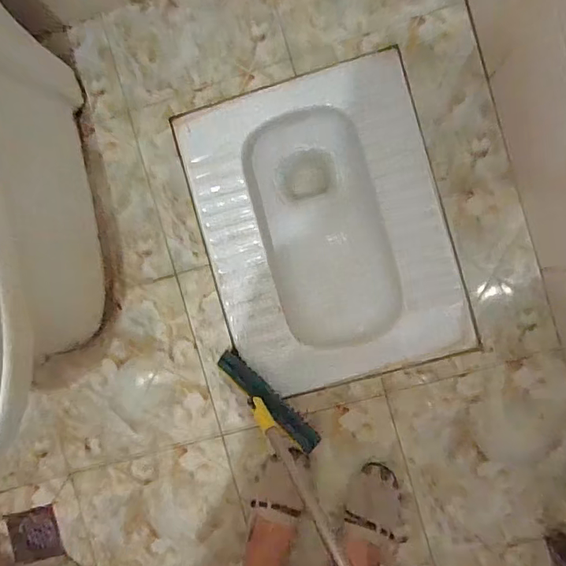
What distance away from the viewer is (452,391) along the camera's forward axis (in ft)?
2.760

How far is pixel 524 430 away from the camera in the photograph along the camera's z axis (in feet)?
2.715

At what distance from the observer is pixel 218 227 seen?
87.2cm

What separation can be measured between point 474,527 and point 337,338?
1.303ft

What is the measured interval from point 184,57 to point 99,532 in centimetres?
87.5

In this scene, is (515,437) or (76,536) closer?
(515,437)

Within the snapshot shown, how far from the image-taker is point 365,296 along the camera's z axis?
0.858m

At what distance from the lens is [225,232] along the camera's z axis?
0.871 metres

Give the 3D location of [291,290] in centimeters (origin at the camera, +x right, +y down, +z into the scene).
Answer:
(1.5, 1.4, 88.4)

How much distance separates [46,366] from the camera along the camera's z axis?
886 millimetres

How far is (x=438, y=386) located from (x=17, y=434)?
2.483ft

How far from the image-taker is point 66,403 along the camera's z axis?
89.9 cm

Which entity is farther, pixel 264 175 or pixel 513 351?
pixel 264 175

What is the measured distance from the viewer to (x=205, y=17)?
859 mm

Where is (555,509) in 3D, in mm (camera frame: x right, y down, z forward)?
(457, 380, 822)

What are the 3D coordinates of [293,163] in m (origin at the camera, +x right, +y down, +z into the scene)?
(0.021, -0.241, 0.988)

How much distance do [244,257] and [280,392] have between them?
24.4 centimetres

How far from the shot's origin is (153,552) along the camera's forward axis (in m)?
0.885

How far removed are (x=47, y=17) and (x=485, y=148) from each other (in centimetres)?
77.5

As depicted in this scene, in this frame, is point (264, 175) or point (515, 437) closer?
point (515, 437)

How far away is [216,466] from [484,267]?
578mm
